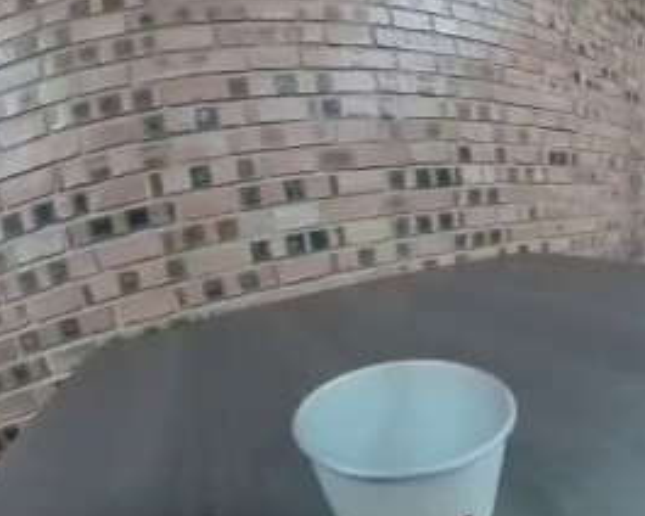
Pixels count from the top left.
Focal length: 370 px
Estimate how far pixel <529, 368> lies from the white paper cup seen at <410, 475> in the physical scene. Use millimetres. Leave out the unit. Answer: 268
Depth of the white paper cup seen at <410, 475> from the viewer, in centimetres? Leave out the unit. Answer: 8
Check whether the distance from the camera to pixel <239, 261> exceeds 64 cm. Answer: Yes.
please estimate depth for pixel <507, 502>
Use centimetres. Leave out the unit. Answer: 14
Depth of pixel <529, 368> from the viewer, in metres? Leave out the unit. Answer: 0.29
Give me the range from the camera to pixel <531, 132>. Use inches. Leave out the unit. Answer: 42
